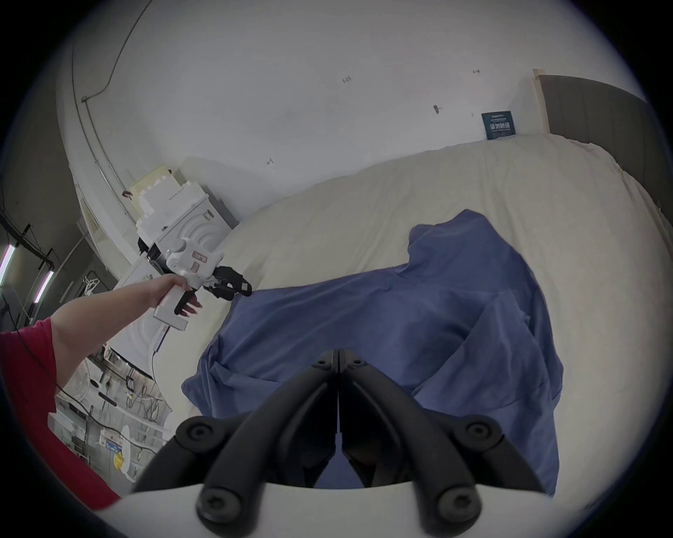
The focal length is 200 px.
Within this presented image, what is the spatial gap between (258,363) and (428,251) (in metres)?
0.356

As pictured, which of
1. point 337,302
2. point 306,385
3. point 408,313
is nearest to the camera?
point 306,385

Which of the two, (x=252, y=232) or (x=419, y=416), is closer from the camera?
(x=419, y=416)

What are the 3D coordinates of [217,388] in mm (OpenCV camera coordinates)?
(-231, 232, 297)

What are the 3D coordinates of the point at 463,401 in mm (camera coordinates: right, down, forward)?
(132, 137, 148)

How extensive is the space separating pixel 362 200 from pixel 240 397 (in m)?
0.597

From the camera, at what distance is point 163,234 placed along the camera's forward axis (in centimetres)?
94.4

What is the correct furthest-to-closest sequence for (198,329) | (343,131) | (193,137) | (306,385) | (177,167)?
(177,167)
(193,137)
(343,131)
(198,329)
(306,385)

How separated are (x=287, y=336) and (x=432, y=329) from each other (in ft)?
0.776

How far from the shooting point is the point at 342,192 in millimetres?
743

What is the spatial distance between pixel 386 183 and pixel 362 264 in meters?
0.392

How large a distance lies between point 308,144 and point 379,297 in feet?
3.319

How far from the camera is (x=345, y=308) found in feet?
1.050

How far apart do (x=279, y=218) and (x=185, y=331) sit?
2.025 ft

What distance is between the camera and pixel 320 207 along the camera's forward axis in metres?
0.723

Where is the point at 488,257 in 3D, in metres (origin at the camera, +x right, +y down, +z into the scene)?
(0.232, -0.018, 0.247)

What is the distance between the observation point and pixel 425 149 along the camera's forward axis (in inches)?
32.12

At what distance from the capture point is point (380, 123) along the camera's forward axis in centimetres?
78.9

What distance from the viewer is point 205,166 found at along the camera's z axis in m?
1.204

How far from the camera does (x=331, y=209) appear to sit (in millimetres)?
656

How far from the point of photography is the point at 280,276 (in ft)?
1.598

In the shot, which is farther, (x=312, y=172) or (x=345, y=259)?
(x=312, y=172)

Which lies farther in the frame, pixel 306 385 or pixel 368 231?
pixel 368 231
